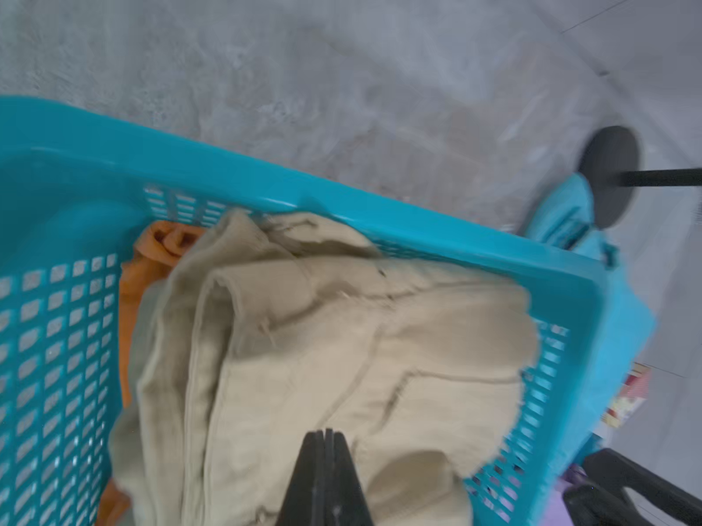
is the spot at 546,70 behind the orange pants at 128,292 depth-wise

yes

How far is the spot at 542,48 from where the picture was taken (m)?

The distance from the camera to the spot at 542,48 is 0.285 meters.

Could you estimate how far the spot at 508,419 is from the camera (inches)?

The spot at 508,419 sits 8.3 inches from the camera.

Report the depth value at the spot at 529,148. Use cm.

The estimated depth of the spot at 529,148 from the camera is 30.7 centimeters.

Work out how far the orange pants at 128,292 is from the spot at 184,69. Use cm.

Going straight from the orange pants at 128,292 to the spot at 184,69 covers 12.0 centimeters.

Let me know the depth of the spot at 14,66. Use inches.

Seen from the camera, the spot at 14,66 lies at a depth of 5.1 inches.

